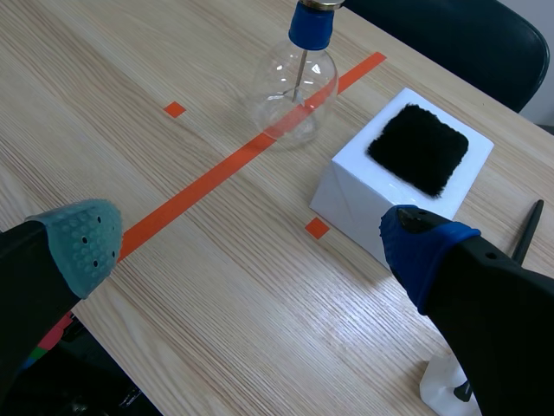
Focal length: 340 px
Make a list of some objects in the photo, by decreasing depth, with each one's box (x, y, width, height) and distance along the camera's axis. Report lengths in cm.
black chair: [345, 0, 205, 112]; 54.4 cm
clear glass bottle: [248, 0, 95, 142]; 33.5 cm
black fuzzy square: [368, 104, 100, 94]; 31.3 cm
white box: [310, 88, 183, 179]; 30.0 cm
white plastic holder: [420, 354, 61, 62]; 25.5 cm

